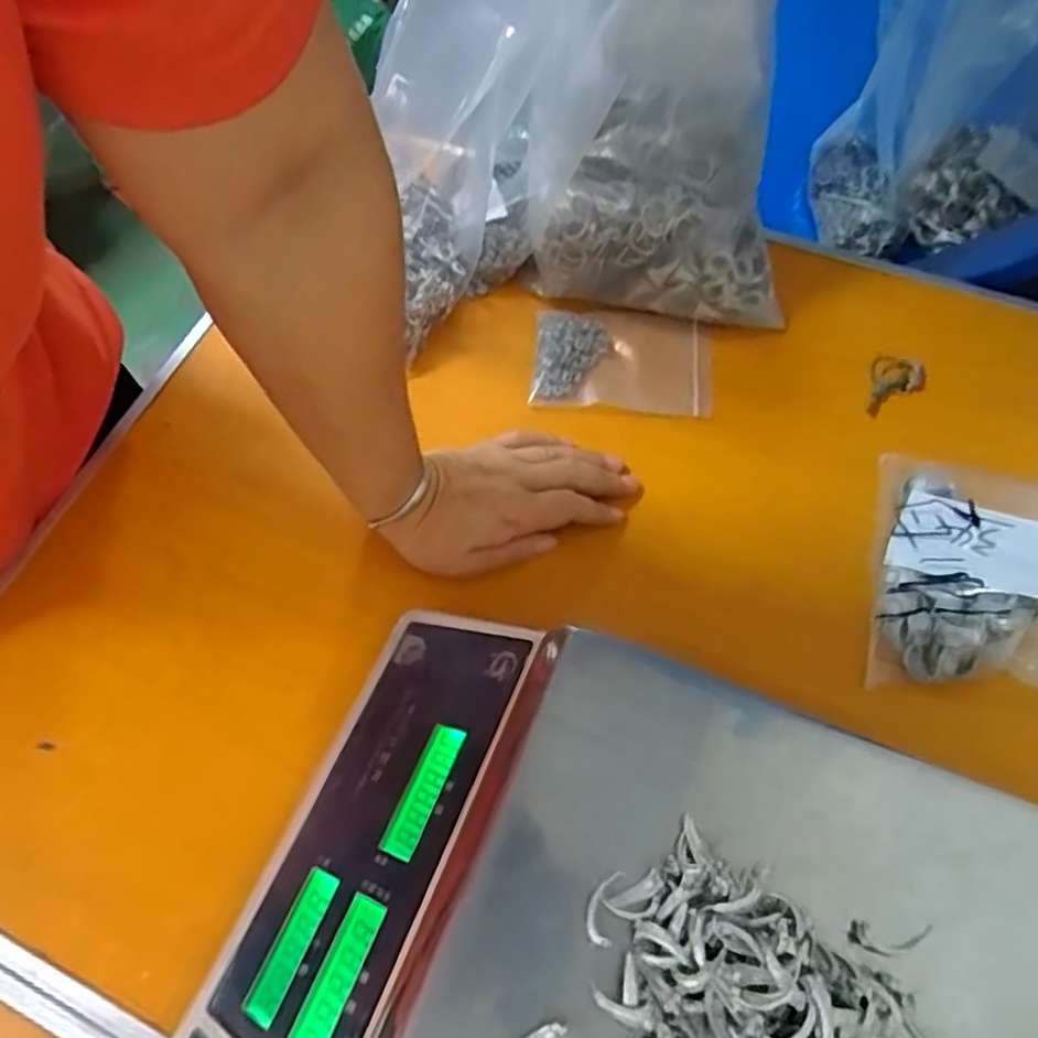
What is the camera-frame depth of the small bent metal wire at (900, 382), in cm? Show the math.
Opposite edges: (877, 357), (877, 415)
Real span across the view ~ 3.8 cm
Apparent span = 415 - 357 = 58 px
Focal length ~ 700 px
Depth = focal length * real span / apparent span = 700 * 3.8 / 58 = 45.9 cm
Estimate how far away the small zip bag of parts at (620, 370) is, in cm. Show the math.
Opposite edges: (534, 353), (709, 369)
Real span across the view ~ 12.1 cm
Apparent span = sqrt((709 - 534)**2 + (369 - 353)**2) = 176 px
Depth = focal length * real span / apparent span = 700 * 12.1 / 176 = 48.1 cm
